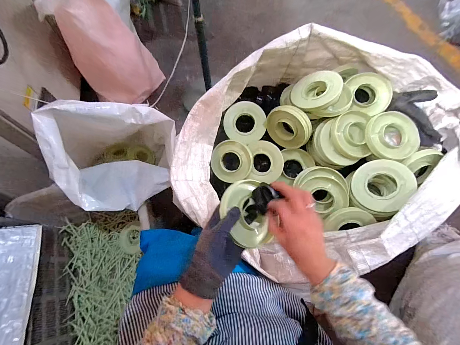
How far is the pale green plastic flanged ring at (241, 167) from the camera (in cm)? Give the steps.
Edges: (230, 140), (230, 183)
Physical span ≈ 13.5 cm
Apparent span = 183 − 140 = 43 px
Focal length ≈ 210 px
Distance from the camera = focal length × physical span / apparent span = 210 × 13.5 / 43 = 65.9 cm
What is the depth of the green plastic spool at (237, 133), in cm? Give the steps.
Edges: (245, 101), (245, 144)
Physical span ≈ 13.7 cm
Apparent span = 144 − 101 = 43 px
Distance from the camera = focal length × physical span / apparent span = 210 × 13.7 / 43 = 66.9 cm
